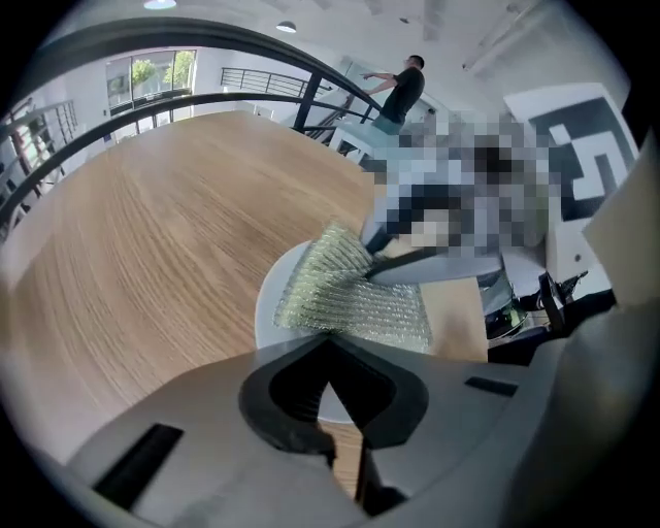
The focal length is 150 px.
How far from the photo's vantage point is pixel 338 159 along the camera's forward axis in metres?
0.29

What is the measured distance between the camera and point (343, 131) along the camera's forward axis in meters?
0.64

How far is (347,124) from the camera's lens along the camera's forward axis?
67.3 centimetres

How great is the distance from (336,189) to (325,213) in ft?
0.21

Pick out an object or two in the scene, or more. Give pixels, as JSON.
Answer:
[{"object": "cloth", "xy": [351, 295]}, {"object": "person", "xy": [402, 87]}]

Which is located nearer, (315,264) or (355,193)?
(315,264)

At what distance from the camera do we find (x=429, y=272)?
0.10m

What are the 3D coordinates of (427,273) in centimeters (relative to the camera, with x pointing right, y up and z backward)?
(7.4, -1.1, -10.4)

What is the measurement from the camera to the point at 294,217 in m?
0.18

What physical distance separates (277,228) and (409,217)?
133 mm

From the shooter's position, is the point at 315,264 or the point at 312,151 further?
the point at 312,151

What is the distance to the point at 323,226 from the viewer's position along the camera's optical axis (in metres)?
0.19

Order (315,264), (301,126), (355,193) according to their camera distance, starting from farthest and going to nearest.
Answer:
(301,126)
(355,193)
(315,264)

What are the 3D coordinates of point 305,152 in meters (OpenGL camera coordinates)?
(-0.045, 0.213, -0.271)

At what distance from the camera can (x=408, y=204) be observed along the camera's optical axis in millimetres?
104

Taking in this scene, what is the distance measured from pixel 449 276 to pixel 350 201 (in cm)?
17.9

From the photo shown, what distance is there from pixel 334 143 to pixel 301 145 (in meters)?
0.57

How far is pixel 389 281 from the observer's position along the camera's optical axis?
0.407 feet
